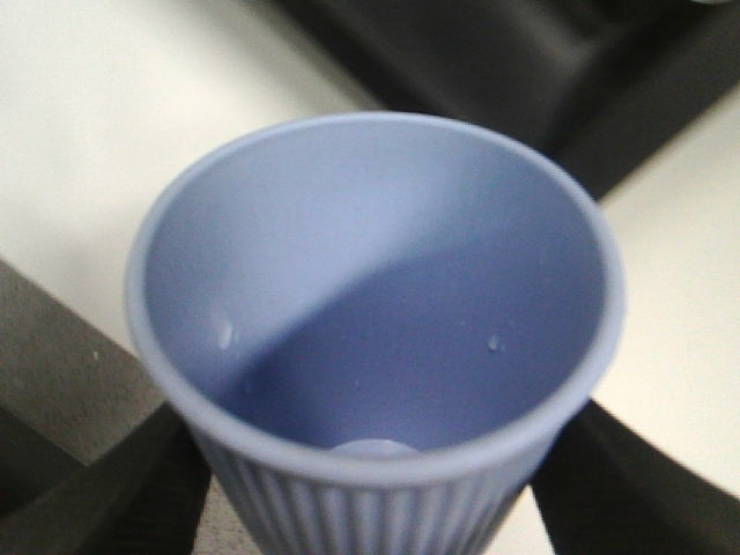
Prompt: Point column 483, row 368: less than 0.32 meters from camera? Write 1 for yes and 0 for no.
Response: 1

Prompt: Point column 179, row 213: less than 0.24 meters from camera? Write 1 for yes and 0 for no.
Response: 1

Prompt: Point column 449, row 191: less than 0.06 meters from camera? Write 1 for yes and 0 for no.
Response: 0

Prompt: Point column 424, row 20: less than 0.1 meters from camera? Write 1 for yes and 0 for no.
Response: 0

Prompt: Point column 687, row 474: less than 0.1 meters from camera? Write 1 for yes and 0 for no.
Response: 1

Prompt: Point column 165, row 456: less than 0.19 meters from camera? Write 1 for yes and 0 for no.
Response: 1

